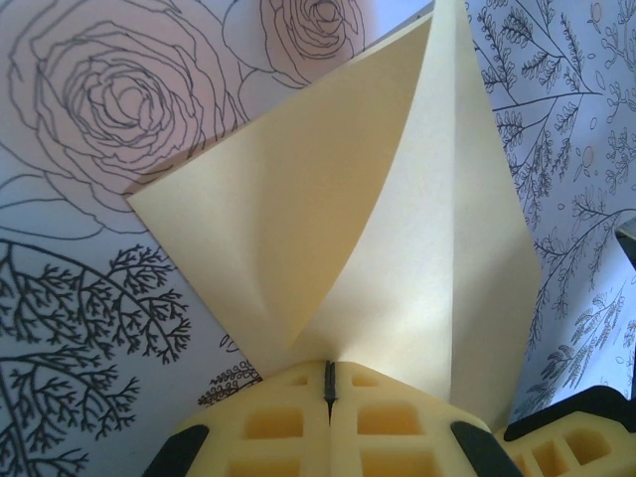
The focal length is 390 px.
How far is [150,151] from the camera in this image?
0.067 m

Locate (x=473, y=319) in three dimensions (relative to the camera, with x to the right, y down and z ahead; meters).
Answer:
(0.050, 0.026, 0.126)

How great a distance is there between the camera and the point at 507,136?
12.6 centimetres

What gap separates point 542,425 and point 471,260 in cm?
6.1

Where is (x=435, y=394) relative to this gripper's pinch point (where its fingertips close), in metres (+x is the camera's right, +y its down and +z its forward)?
(0.034, 0.014, 0.027)

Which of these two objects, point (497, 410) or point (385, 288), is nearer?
point (385, 288)

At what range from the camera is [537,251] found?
0.147 meters

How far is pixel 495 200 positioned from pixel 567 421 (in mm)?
74

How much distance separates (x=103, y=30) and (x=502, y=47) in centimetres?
11.0

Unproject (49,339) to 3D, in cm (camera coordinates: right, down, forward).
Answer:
(-4.4, 1.6, 6.2)

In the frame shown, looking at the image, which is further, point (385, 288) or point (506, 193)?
point (506, 193)

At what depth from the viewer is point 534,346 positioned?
15.6cm

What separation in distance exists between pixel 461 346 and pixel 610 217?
0.118m

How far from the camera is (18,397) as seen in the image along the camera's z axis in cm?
6.0

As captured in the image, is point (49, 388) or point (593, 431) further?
point (593, 431)

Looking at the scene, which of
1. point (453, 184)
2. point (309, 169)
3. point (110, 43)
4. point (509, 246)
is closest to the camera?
point (110, 43)

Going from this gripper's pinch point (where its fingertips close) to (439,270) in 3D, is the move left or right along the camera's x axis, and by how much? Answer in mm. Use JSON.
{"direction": "right", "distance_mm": 32}

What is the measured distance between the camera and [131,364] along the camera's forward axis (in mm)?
69

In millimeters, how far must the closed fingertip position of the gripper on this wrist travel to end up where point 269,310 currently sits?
25

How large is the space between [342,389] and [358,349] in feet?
0.076

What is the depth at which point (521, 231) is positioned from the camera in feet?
0.448

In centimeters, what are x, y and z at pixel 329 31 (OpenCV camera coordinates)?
(0.2, -4.5, 8.3)

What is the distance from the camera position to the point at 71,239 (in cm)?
6.2

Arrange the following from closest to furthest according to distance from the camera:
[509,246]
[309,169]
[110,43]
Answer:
[110,43] → [309,169] → [509,246]

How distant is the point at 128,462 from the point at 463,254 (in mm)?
99

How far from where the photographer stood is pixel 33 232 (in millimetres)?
59

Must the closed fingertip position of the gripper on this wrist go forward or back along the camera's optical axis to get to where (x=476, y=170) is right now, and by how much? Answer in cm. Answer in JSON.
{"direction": "forward", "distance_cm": 2.3}
